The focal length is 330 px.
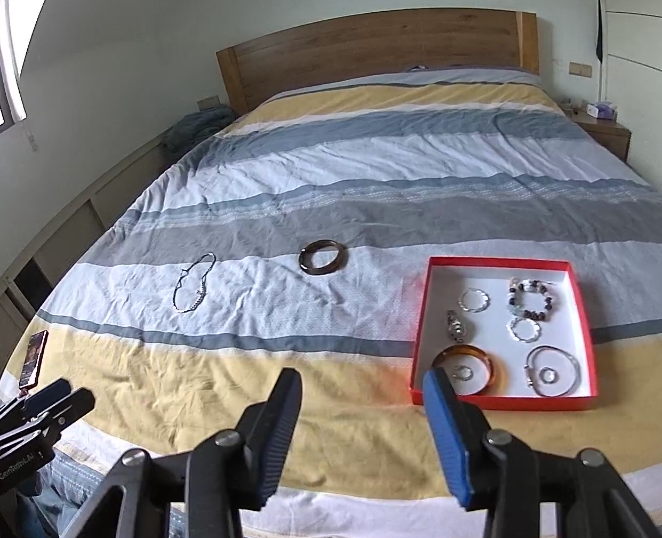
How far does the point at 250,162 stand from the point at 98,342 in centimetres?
77.3

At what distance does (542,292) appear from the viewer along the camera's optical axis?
37.8 cm

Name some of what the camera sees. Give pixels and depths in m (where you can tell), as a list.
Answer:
- red box (584,326): 0.295 m
- wooden headboard (379,48): 1.508 m
- dark brown bangle (324,257)
- nightstand (605,131): 1.181 m
- thin silver chain (194,283)

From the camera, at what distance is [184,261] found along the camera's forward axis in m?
0.656

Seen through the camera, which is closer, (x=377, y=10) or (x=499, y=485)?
(x=499, y=485)

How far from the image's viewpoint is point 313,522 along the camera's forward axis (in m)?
0.242

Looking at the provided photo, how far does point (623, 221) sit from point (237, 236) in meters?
0.804

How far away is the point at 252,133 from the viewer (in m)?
1.390

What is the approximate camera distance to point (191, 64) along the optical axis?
172.5 cm

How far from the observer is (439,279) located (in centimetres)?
45.1

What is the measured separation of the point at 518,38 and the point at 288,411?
2.052 meters

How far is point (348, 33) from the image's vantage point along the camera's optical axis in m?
1.484

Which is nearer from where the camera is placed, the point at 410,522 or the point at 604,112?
the point at 410,522

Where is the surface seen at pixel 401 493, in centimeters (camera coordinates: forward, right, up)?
(25.5, 6.3, -21.4)

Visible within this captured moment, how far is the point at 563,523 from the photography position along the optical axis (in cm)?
4.2

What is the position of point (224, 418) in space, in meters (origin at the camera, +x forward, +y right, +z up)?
(0.350, -0.132, -0.176)

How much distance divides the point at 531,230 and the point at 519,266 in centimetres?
13.7

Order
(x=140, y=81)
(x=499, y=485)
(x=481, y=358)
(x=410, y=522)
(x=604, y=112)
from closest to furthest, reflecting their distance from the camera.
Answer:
1. (x=499, y=485)
2. (x=410, y=522)
3. (x=481, y=358)
4. (x=604, y=112)
5. (x=140, y=81)
